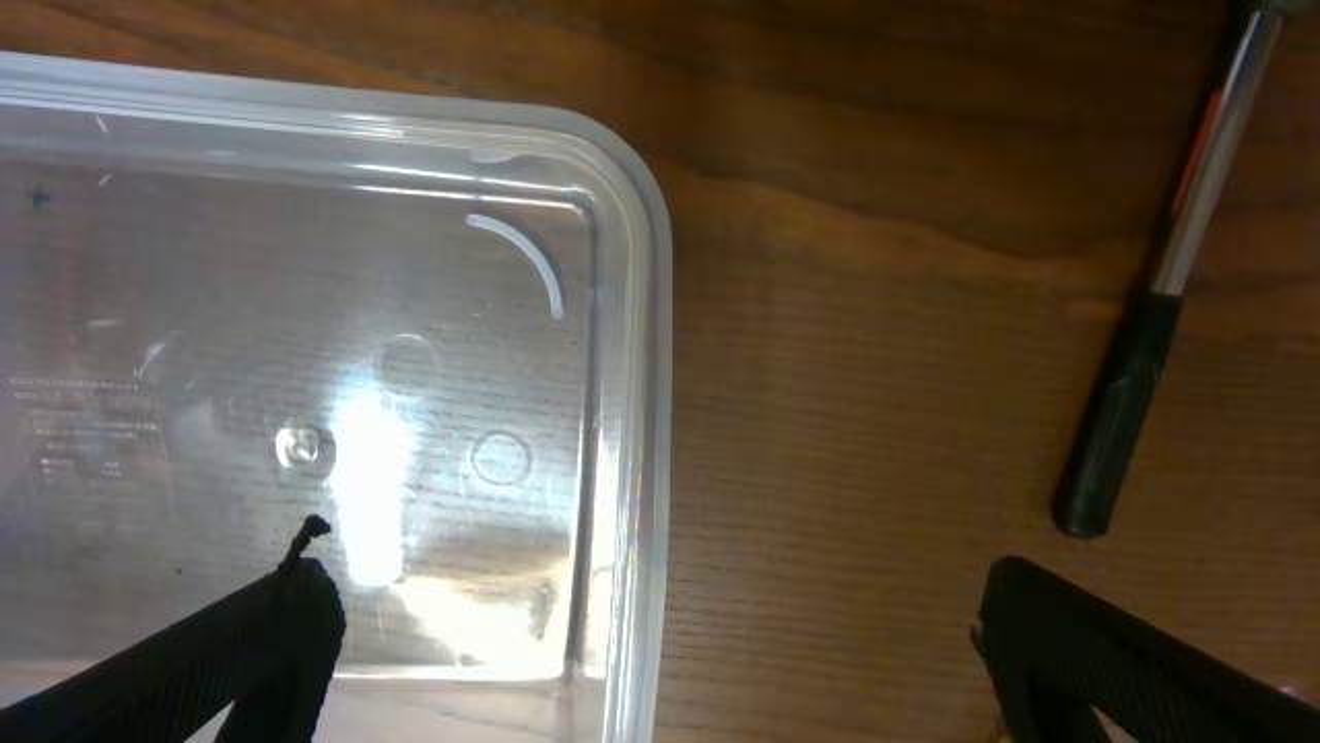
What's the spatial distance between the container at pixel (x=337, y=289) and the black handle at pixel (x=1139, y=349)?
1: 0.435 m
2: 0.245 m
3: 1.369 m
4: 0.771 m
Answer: 2: 0.245 m
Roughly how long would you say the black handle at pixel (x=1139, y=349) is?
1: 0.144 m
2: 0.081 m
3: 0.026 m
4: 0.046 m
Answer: 2: 0.081 m
